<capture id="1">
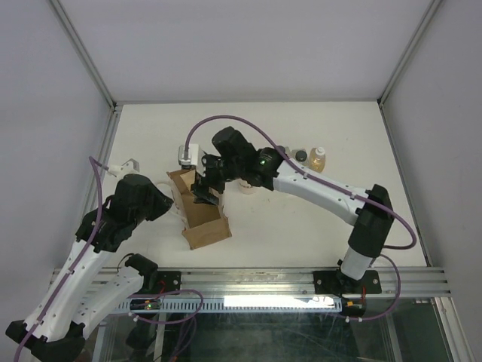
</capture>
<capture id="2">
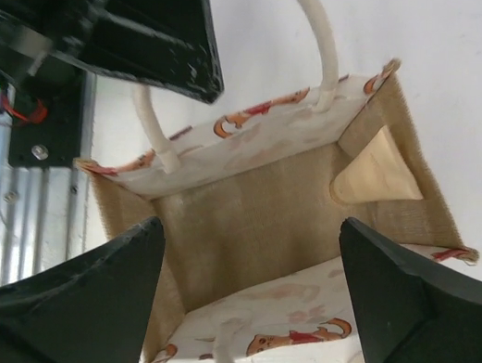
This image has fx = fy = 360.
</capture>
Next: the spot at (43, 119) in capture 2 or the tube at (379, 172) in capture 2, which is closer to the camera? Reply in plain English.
Looking at the spot at (43, 119) in capture 2 and the tube at (379, 172) in capture 2, the camera sits closer to the tube at (379, 172) in capture 2.
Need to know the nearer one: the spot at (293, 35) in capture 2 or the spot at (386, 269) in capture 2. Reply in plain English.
Between the spot at (293, 35) in capture 2 and the spot at (386, 269) in capture 2, the one that comes first in depth is the spot at (386, 269) in capture 2.
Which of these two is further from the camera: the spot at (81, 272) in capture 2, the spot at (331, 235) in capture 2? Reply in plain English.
Depth comparison of the spot at (81, 272) in capture 2 and the spot at (331, 235) in capture 2: the farther is the spot at (331, 235) in capture 2.
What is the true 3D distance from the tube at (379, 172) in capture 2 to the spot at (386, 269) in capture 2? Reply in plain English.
The real-world distance between the tube at (379, 172) in capture 2 and the spot at (386, 269) in capture 2 is approximately 17.6cm.
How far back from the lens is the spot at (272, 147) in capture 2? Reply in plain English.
From the lens, the spot at (272, 147) in capture 2 is about 32.2cm away.
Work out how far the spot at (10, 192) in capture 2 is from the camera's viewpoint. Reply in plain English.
As far as I can tell, the spot at (10, 192) in capture 2 is 37.5cm from the camera.
